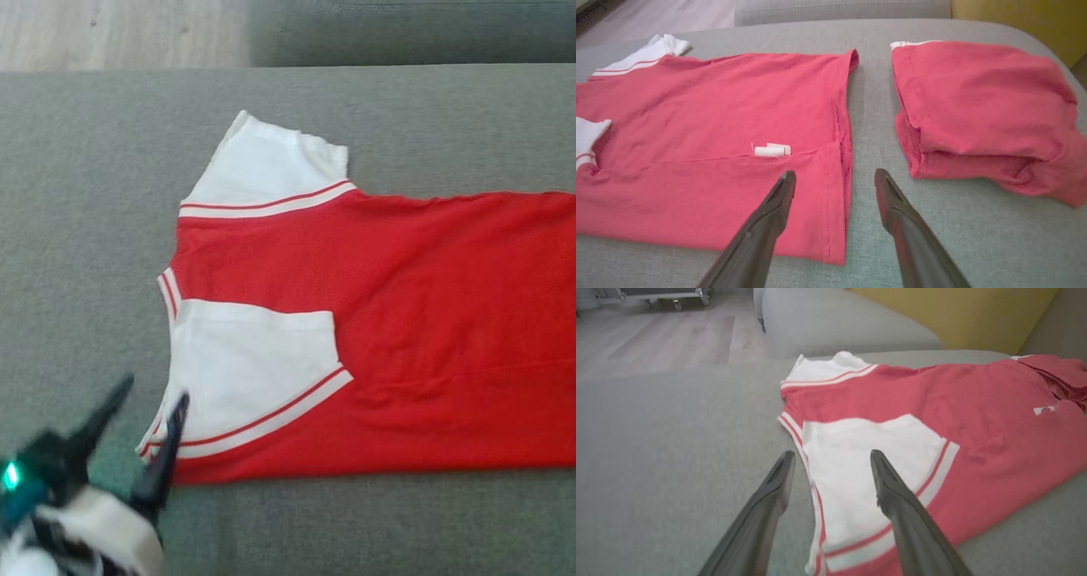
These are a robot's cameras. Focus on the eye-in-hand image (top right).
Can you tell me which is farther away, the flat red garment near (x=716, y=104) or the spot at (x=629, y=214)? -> the flat red garment near (x=716, y=104)
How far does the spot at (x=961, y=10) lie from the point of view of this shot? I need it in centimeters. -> 43.1 cm
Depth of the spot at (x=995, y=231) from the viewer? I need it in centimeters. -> 15.0 cm
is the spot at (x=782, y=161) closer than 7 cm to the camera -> nope
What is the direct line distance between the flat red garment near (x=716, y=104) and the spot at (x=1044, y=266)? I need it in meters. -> 0.343 m
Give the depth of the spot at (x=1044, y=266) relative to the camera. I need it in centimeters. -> 13.7 cm
